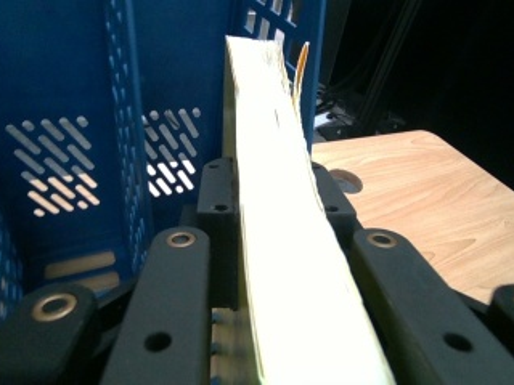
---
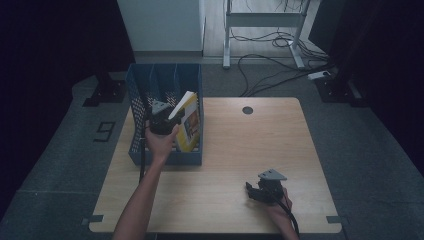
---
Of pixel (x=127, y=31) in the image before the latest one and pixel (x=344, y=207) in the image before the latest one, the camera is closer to pixel (x=344, y=207) in the image before the latest one.
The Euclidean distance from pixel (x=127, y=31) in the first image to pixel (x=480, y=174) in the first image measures 57 centimeters.
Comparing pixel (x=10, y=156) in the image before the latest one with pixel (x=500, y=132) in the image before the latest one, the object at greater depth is pixel (x=500, y=132) in the image before the latest one.
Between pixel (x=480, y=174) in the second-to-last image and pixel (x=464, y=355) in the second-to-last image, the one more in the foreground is pixel (x=464, y=355) in the second-to-last image.
